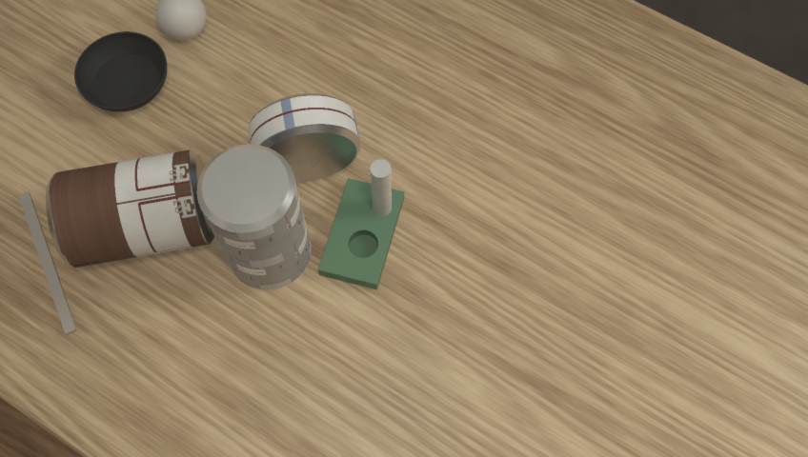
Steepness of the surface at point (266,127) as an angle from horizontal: 38 degrees
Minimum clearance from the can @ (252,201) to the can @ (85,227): 7 mm
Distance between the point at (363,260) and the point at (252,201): 129 mm
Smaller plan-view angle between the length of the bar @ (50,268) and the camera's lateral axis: 64 degrees
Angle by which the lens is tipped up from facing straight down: 23 degrees
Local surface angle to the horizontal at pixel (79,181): 19 degrees
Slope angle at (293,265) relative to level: 90 degrees
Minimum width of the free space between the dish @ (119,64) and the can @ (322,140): 99 mm
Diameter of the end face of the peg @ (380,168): 15 mm
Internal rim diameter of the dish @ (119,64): 74 mm
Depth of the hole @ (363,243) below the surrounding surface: 10 mm
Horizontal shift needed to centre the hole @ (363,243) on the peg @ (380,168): 34 mm
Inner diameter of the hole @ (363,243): 24 mm
